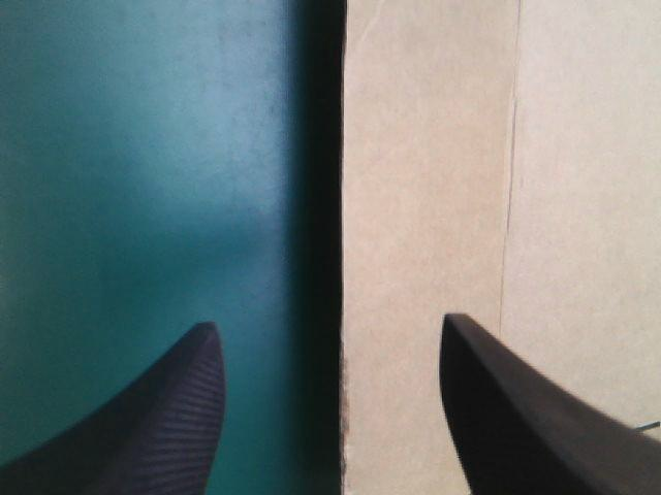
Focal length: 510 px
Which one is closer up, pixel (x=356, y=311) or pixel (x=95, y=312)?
pixel (x=95, y=312)
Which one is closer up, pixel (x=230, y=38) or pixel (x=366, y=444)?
pixel (x=230, y=38)
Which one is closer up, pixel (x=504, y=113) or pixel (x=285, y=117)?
pixel (x=285, y=117)
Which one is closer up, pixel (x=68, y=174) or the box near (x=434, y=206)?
pixel (x=68, y=174)
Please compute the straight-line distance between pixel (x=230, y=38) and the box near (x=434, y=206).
0.111 m
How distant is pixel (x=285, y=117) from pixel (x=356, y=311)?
0.087 m
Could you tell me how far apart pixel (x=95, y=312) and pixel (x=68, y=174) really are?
0.050 m
